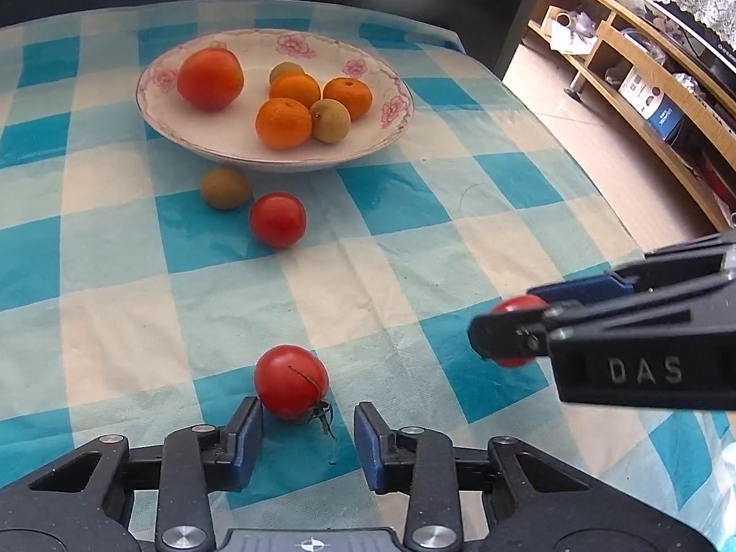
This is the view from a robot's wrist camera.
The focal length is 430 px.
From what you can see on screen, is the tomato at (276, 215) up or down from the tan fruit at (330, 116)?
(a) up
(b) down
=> (b)
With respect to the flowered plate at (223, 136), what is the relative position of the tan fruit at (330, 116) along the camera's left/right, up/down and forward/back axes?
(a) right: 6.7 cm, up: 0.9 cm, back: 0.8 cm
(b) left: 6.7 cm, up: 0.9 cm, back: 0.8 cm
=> (a)
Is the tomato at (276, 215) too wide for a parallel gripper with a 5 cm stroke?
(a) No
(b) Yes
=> (a)
